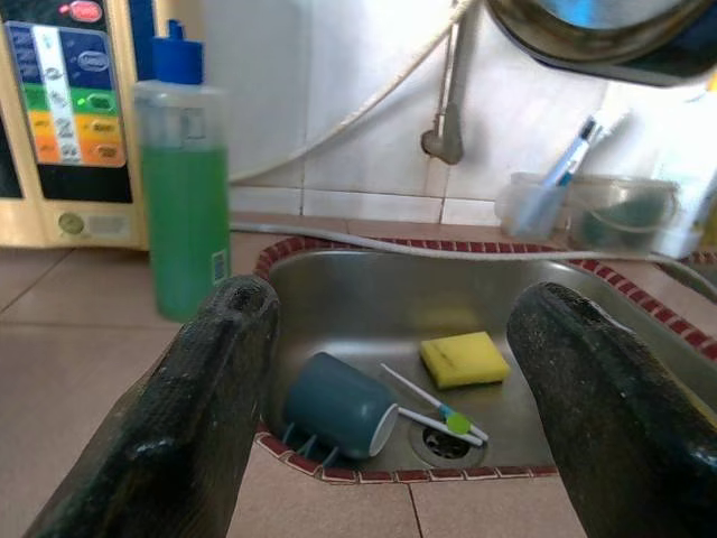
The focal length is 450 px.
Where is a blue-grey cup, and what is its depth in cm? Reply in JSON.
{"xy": [338, 406], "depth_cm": 43.1}
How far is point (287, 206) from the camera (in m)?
0.586
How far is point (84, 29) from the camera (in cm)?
32.4
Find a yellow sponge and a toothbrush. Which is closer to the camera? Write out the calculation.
Yellow sponge: at (463, 358), depth ≈ 56.2 cm
Toothbrush: at (458, 423), depth ≈ 49.6 cm
Depths: 49.6 < 56.2
Closer: toothbrush
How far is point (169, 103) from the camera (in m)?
0.283
